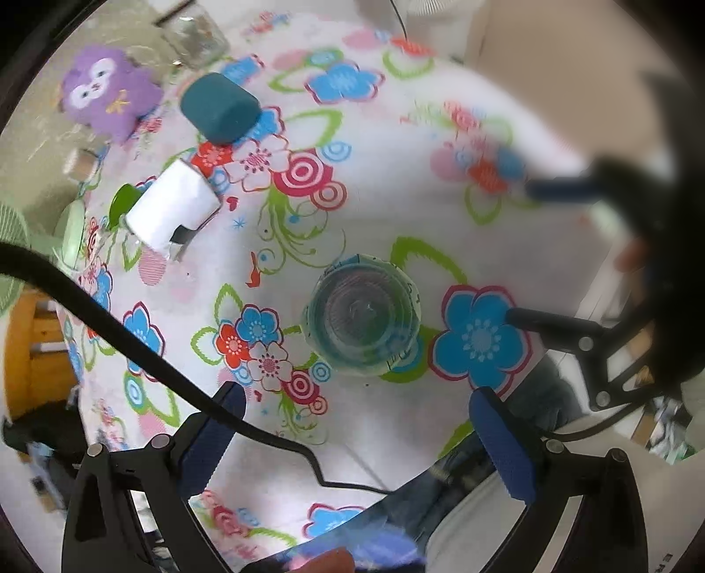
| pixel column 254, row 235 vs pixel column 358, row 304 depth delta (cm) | 8.4 |
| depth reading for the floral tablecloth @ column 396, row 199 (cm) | 20.9 |
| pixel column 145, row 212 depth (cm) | 16.7 |
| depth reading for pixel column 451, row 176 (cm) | 20.3 |
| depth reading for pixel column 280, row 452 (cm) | 21.5 |
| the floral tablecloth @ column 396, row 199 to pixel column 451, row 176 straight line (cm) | 5.4 |
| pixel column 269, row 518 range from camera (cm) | 21.3 |
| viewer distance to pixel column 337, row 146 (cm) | 21.7 |
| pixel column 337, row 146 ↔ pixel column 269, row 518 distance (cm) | 38.0 |
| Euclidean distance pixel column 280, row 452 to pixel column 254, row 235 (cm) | 19.7 |
